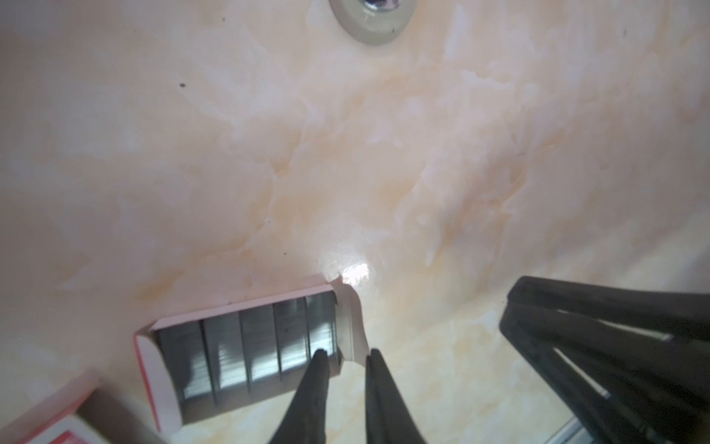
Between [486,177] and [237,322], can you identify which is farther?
[486,177]

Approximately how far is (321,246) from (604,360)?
0.335 ft

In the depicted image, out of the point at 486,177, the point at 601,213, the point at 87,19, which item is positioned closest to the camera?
the point at 87,19

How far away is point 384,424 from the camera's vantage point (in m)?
0.060

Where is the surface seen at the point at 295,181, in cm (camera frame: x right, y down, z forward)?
(-2.1, -1.5, 10.3)

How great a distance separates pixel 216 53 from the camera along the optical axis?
0.087 m

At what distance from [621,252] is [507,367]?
0.126 meters

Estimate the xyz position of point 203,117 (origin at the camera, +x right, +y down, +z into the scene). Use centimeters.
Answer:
(-5.1, -3.5, 8.9)

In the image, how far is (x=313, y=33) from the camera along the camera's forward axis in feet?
0.316

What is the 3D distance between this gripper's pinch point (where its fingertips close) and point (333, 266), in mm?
38

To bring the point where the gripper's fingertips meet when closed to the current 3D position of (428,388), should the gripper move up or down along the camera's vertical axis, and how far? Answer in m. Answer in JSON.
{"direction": "down", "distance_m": 0.042}

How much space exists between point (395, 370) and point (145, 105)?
156 millimetres

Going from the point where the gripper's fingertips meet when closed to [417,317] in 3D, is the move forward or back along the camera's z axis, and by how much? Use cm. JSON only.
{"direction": "forward", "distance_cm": 4.1}

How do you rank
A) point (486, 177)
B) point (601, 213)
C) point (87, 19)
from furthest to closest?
point (601, 213), point (486, 177), point (87, 19)

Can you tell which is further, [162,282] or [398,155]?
[398,155]

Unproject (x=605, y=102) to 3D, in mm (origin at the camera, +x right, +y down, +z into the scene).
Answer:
(166, -71, 158)

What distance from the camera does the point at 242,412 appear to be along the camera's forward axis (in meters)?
0.111

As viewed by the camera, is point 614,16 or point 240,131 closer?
point 240,131

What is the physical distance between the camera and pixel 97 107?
0.079 metres

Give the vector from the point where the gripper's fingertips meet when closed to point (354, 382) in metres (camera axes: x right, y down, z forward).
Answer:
(0.006, 0.027, 0.034)

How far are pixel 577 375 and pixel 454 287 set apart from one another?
0.058m

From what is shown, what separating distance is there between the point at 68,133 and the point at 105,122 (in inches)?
0.41

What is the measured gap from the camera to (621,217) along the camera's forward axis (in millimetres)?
184

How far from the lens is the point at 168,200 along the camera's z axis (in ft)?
0.293

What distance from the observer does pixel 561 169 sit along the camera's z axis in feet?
0.506

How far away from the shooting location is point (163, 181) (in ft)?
0.289

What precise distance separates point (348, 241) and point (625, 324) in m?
0.104
